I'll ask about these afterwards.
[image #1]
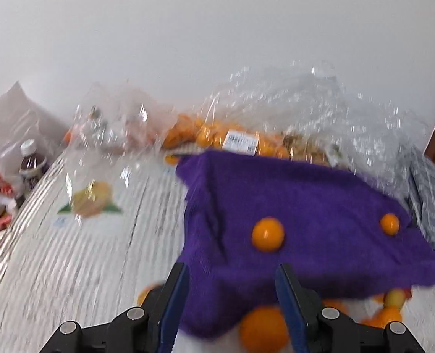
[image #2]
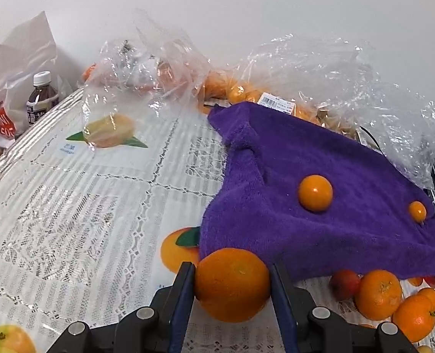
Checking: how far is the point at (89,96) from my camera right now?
21.5 cm
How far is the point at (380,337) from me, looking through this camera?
5.0 cm
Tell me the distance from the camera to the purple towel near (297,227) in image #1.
27.8 cm
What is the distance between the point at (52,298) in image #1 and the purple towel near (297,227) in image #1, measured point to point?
28.8 cm
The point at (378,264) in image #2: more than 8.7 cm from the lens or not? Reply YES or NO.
YES
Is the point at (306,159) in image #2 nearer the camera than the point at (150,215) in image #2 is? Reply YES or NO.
NO
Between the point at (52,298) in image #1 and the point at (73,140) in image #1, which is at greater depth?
The point at (73,140) in image #1
